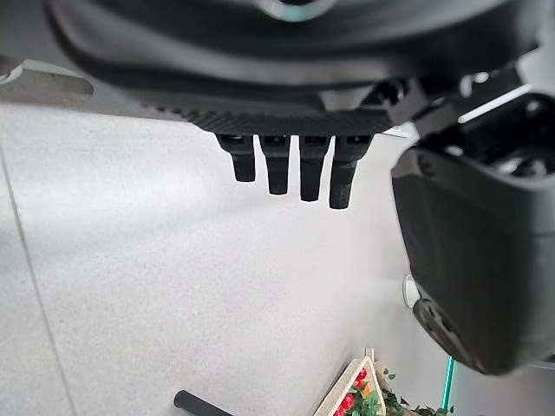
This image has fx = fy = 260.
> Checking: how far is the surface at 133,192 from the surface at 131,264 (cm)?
14.7cm
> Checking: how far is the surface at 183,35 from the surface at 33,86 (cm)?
56.0cm
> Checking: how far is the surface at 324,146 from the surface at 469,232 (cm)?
6.4cm
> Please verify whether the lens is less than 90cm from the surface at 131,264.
yes
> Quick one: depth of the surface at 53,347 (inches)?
16.4in
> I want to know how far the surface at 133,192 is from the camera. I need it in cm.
54.3cm
